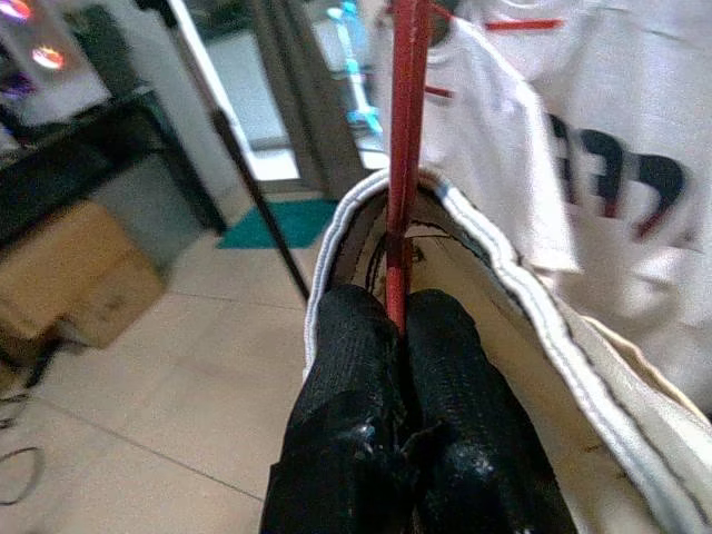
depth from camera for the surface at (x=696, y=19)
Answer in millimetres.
It's roughly 283 mm from the lens.
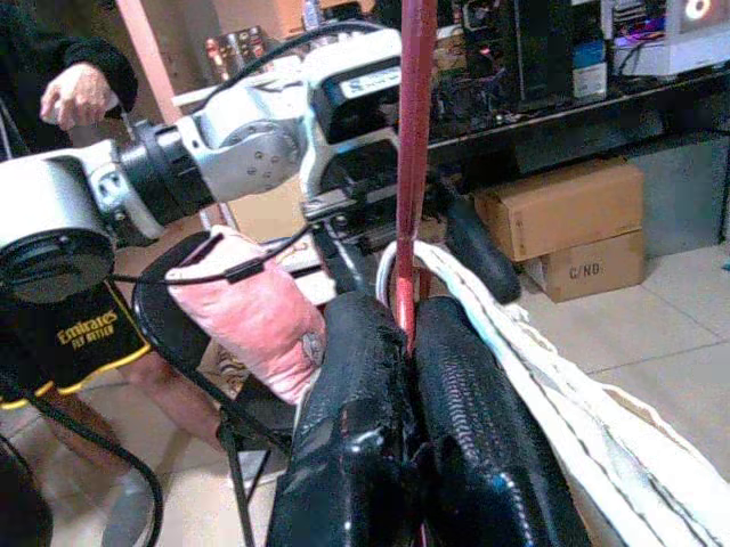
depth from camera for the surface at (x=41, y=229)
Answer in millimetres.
It's roughly 251 mm from the lens.
